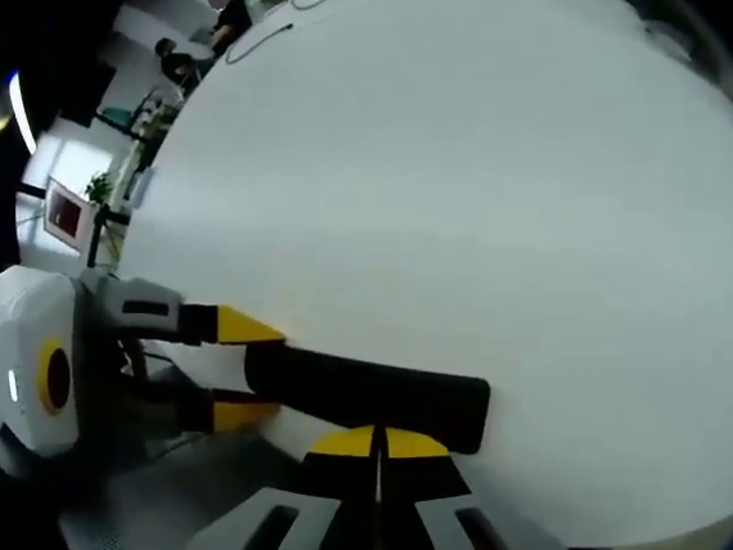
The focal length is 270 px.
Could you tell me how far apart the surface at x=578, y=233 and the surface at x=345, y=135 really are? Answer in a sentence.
The straight-line distance between the surface at x=578, y=233 and the surface at x=345, y=135 is 0.171 m.
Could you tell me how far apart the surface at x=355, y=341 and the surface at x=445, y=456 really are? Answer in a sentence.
The straight-line distance between the surface at x=355, y=341 and the surface at x=445, y=456 is 0.084 m.
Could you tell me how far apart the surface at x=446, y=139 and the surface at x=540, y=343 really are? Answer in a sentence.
The straight-line distance between the surface at x=446, y=139 and the surface at x=540, y=343 is 0.129 m.
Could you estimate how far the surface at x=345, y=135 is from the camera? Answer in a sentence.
The range from the camera to the surface at x=345, y=135 is 0.190 m.
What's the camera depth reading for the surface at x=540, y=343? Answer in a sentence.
Measured from the camera, the surface at x=540, y=343 is 0.104 m away.
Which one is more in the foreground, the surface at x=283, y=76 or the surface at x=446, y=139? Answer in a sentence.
For the surface at x=283, y=76 versus the surface at x=446, y=139, closer to the camera is the surface at x=446, y=139.
